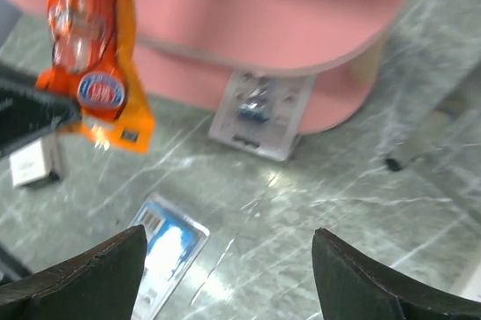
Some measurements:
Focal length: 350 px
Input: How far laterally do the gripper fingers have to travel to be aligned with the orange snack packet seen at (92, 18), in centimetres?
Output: Roughly 7.7 centimetres left for the orange snack packet seen at (92, 18).
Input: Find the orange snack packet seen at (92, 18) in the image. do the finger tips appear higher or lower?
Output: The finger tips are lower in the image.
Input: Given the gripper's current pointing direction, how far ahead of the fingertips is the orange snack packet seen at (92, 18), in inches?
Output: About 4.5 inches, forward only.
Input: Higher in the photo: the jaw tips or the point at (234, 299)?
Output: The jaw tips are higher in the photo.
